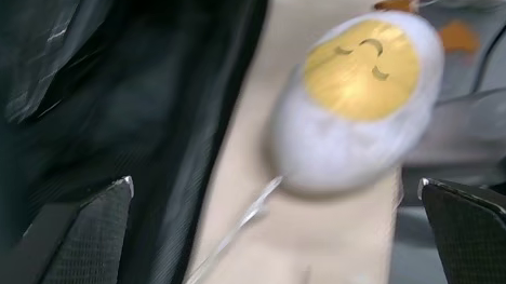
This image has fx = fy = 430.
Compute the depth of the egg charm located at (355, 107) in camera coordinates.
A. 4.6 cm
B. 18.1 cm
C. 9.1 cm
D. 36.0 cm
B
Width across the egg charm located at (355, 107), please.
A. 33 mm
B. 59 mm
B
